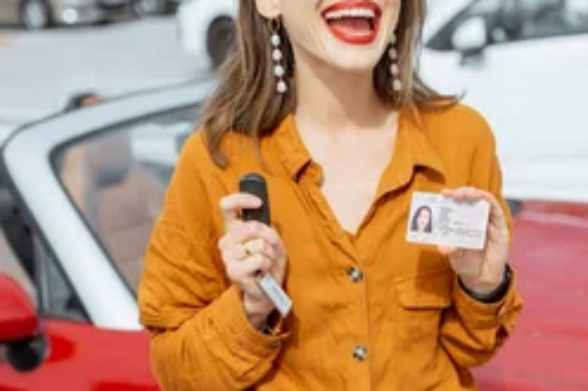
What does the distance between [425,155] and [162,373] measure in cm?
47

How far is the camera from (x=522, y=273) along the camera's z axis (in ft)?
10.7

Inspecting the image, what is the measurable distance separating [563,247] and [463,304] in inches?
64.7

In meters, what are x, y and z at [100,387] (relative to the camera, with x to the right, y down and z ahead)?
(-0.39, 0.38, 2.86)

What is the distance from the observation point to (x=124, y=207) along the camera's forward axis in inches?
132

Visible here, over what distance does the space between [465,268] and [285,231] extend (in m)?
0.25

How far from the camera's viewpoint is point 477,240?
171 cm

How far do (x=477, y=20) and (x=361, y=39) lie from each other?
215 inches

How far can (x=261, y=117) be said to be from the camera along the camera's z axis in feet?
6.50

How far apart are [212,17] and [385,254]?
1239 centimetres

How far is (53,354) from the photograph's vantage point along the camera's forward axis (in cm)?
297

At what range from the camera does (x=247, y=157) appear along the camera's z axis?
1.95 m

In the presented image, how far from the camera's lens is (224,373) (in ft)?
6.20

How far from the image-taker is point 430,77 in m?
7.47

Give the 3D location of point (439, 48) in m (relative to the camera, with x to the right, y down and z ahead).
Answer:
(0.77, -0.77, 7.51)

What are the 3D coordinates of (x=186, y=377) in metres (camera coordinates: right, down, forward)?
(-0.15, 0.25, 1.93)

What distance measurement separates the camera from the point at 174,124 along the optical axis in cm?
365

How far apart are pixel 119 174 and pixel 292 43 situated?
4.84ft
